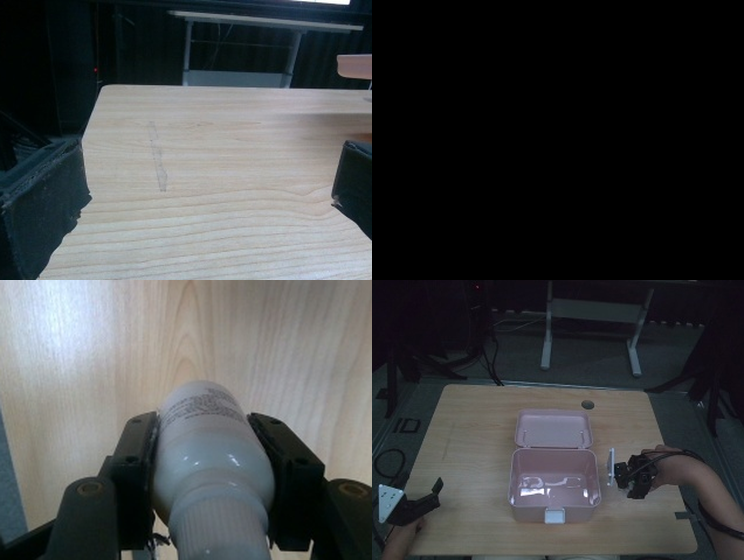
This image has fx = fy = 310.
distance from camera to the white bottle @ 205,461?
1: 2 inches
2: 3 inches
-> 2
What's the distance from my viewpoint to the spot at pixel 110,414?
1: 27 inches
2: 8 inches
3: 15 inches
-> 2
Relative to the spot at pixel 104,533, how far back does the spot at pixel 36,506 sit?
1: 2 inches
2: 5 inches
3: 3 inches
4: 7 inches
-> 4
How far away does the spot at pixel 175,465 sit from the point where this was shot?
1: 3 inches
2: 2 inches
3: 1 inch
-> 1
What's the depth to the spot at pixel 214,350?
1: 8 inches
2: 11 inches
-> 1
